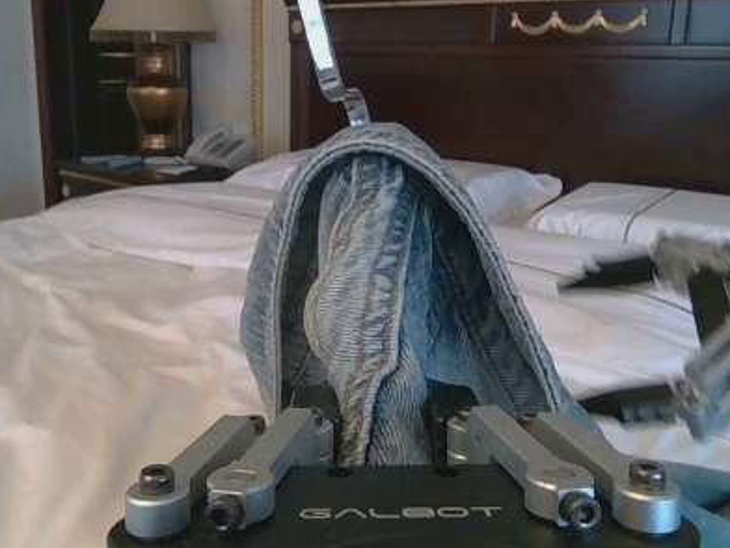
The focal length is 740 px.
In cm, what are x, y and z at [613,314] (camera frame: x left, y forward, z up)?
(-31.1, 93.7, -4.9)

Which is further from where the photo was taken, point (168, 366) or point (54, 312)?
point (54, 312)

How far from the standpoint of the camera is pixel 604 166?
6.088ft

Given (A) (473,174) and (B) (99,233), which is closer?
(B) (99,233)

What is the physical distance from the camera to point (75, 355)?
2.703 ft

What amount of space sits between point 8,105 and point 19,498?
329.6cm

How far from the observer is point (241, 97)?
8.576 feet

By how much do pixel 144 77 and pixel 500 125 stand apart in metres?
1.293

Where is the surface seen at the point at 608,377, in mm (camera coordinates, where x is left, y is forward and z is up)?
(-261, 808, -111)

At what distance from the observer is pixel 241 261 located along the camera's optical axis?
1.162m

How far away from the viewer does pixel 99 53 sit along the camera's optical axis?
3.445 meters

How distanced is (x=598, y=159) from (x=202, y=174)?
116.9 centimetres

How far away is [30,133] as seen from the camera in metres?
3.499

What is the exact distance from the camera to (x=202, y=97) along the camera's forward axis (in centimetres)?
274.0

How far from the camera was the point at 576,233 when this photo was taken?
4.643 feet

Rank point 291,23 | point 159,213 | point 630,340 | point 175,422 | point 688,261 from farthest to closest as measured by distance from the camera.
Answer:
point 291,23 → point 159,213 → point 630,340 → point 175,422 → point 688,261

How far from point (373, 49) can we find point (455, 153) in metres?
0.412

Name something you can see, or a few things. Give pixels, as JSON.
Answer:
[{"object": "hook", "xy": [313, 21]}]
